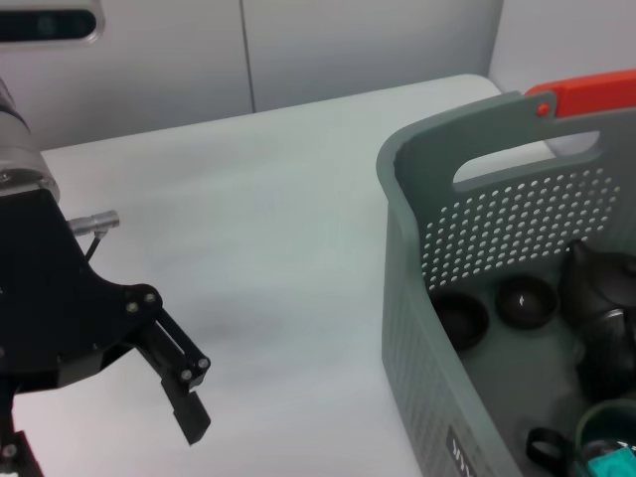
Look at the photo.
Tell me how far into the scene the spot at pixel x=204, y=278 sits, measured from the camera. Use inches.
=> roughly 21 in
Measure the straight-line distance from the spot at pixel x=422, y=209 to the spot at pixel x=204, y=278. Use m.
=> roughly 0.21 m
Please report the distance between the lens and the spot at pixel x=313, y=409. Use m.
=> roughly 0.44 m
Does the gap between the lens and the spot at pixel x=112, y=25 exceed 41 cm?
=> yep
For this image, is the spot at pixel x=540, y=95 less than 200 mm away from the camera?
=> nope
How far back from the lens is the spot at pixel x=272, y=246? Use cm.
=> roughly 55 cm
